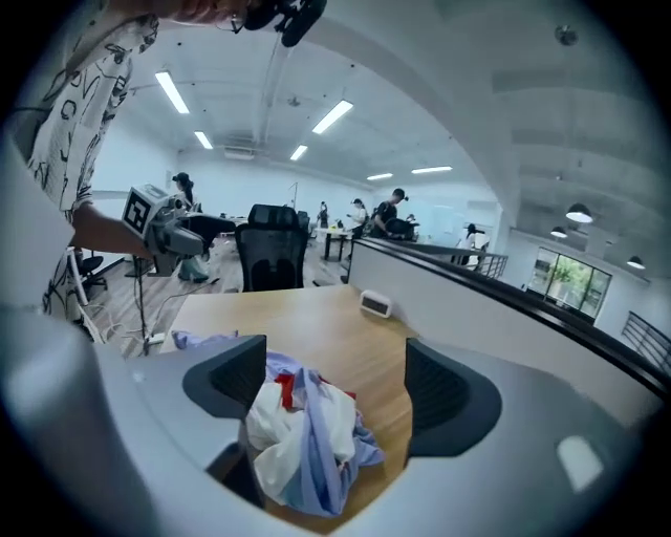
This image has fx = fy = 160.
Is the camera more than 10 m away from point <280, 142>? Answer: No.
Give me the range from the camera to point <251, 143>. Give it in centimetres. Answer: About 399.2 cm.
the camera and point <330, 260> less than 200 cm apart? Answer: No.
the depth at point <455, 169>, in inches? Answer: About 140.4 in.
